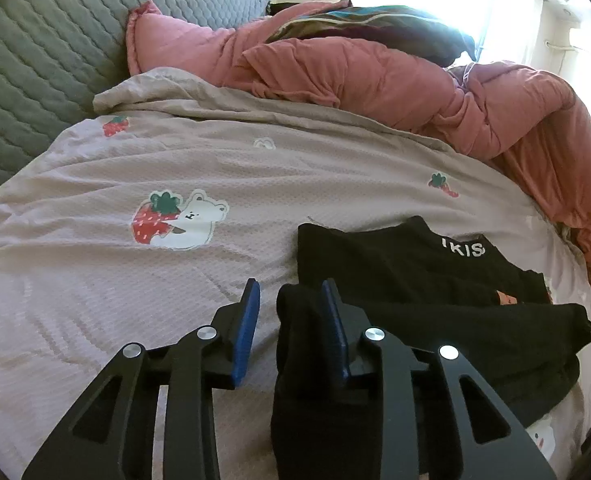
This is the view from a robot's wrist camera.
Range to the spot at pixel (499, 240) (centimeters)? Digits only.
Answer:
31.4
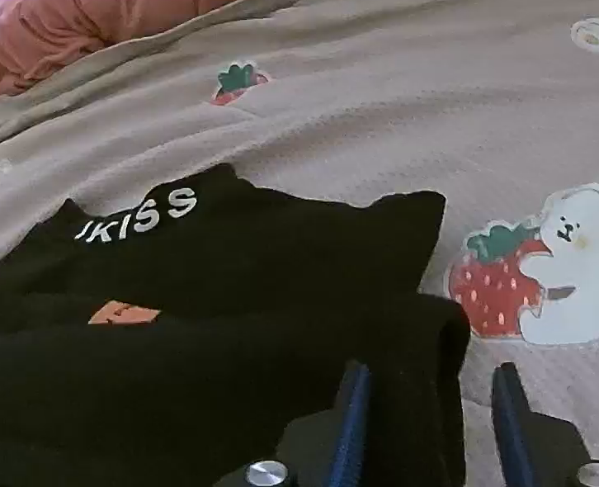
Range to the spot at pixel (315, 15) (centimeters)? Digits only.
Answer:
43.2
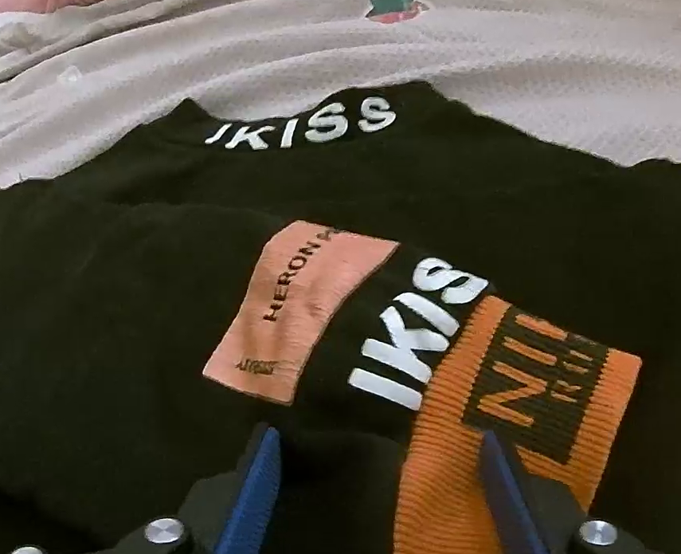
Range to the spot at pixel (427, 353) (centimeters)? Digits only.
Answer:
12.4
